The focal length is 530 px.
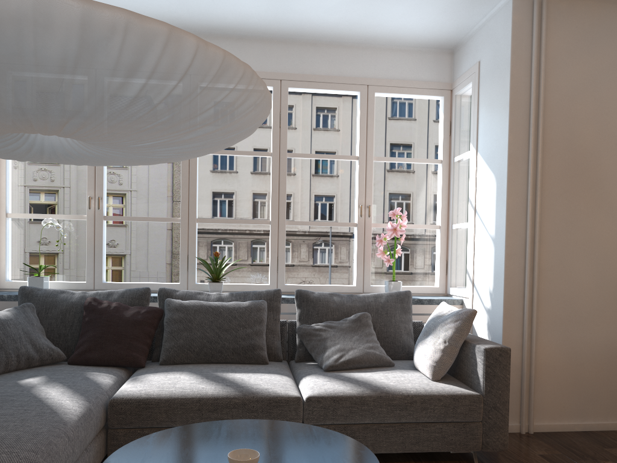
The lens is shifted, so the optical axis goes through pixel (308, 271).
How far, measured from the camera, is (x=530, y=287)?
343 centimetres

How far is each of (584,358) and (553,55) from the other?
1962mm

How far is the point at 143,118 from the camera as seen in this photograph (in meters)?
1.45

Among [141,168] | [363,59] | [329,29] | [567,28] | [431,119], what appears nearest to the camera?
[567,28]

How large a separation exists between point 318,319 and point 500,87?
1.94m

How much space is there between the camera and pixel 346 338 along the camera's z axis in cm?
333

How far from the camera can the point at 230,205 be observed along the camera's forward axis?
194 ft

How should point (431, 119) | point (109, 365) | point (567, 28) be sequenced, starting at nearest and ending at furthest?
point (109, 365) → point (567, 28) → point (431, 119)

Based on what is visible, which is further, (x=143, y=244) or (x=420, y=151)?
(x=143, y=244)

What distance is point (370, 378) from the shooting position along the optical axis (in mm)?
2976

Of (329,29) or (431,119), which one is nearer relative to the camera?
(329,29)

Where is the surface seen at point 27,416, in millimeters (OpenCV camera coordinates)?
(-1137, 587, 2155)

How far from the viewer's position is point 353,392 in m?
2.76

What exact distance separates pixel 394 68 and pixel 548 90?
4.19 ft

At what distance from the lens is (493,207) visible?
11.7 feet

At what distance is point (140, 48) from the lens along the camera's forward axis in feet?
3.99

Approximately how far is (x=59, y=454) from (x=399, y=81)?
3561 millimetres

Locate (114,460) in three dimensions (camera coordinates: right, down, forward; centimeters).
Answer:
(-59, 58, 163)

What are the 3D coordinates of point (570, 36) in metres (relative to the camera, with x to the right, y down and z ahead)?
(1.68, -1.50, 3.41)

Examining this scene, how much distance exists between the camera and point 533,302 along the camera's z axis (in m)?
3.40

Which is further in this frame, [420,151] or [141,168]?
[141,168]

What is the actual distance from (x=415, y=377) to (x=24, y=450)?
1976mm

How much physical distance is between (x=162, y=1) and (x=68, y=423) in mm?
2788
